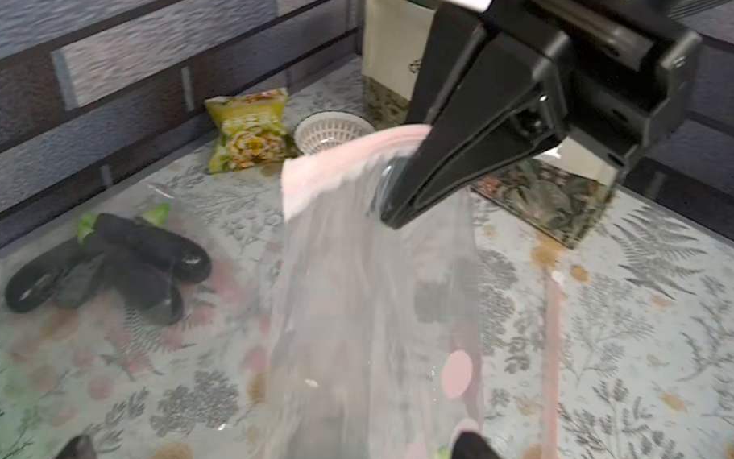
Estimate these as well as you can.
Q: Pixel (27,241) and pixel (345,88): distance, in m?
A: around 0.535 m
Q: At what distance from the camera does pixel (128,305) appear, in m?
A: around 0.578 m
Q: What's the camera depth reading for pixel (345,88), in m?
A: around 0.906 m
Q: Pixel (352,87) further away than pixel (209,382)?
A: yes
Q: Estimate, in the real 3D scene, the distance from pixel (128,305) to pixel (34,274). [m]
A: around 0.107 m
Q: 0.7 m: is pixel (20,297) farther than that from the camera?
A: no
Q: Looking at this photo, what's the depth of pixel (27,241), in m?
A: around 0.619 m
